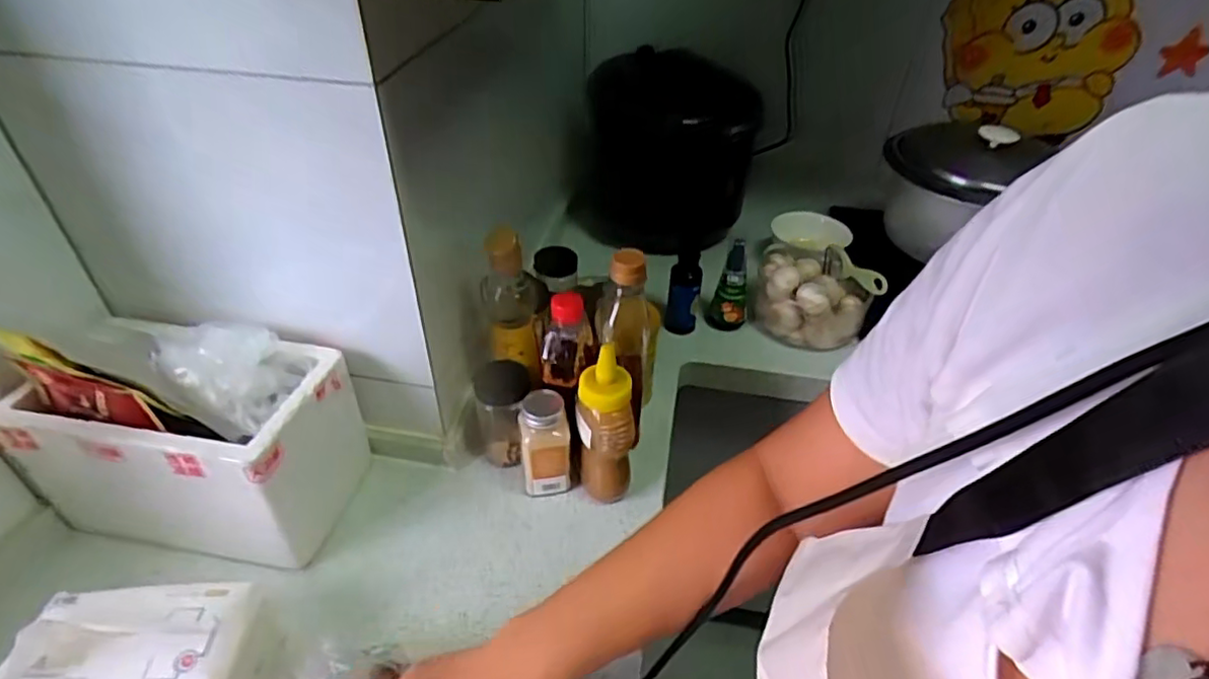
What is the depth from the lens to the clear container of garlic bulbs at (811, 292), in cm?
92.0
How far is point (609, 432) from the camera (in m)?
0.604
